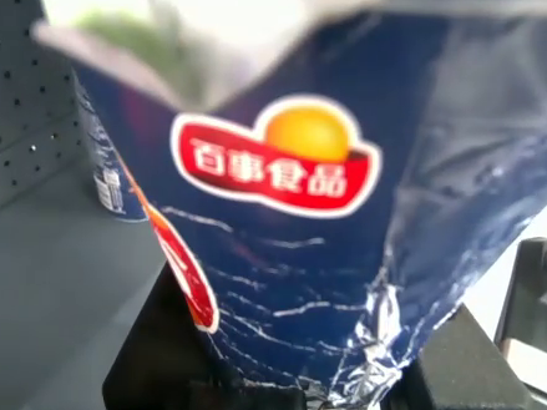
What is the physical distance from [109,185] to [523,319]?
45.5 cm

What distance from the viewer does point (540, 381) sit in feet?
1.31

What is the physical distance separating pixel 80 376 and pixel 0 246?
137 mm

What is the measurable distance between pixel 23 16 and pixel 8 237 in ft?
0.57

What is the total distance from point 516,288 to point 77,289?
474mm

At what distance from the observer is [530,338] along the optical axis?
43.8 cm

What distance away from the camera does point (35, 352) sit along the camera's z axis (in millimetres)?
279

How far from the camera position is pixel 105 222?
1.201ft

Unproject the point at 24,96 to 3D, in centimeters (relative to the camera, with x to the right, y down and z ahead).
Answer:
(-19.8, -8.6, 31.7)

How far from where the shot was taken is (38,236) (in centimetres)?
34.2

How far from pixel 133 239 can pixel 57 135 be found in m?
0.12

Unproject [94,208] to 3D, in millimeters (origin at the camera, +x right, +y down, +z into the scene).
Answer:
(-168, 4, 374)

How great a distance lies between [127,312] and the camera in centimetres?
31.3

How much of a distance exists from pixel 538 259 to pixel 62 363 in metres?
0.54

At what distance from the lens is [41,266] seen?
0.32m

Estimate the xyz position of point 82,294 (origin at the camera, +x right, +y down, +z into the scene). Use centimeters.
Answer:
(-15.2, 7.2, 31.6)

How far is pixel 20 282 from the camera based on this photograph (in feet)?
1.02

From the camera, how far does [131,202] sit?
0.35m
